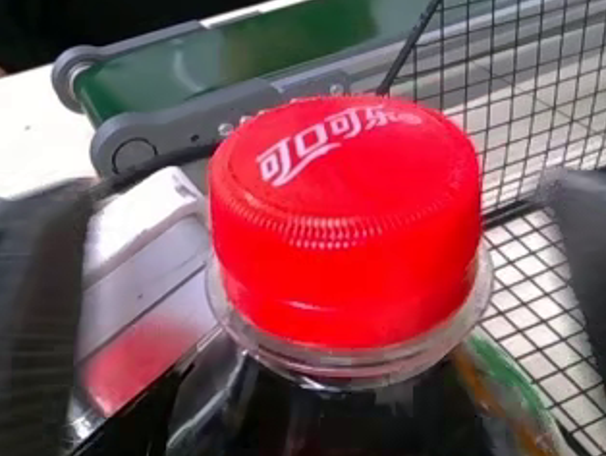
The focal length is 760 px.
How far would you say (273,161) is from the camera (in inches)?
2.94

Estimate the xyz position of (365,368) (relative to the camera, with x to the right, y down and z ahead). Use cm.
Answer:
(0.6, 1.4, 7.9)

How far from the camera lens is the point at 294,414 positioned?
86mm

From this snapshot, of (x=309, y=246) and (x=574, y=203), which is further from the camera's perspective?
(x=574, y=203)

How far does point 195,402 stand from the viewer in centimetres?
10.0

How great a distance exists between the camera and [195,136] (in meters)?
0.374

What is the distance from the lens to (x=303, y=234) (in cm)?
6.7

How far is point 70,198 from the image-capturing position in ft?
0.297

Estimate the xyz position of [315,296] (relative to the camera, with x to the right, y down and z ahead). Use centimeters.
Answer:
(0.1, 0.6, 7.1)

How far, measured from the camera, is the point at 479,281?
0.269ft

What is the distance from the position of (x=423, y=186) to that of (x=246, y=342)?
2.6 centimetres

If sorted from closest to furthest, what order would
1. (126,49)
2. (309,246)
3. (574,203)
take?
(309,246) < (574,203) < (126,49)

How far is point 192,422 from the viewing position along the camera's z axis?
0.100 m

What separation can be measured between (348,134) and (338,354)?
0.022m

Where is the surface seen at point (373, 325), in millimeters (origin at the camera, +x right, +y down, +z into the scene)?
(7, 9, 74)

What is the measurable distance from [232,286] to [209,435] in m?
0.028

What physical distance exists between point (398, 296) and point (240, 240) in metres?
0.015

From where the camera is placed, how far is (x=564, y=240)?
90mm

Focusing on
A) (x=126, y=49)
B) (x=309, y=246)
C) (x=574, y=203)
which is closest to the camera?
(x=309, y=246)

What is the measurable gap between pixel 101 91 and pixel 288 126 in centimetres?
35.0

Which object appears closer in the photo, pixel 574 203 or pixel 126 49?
pixel 574 203
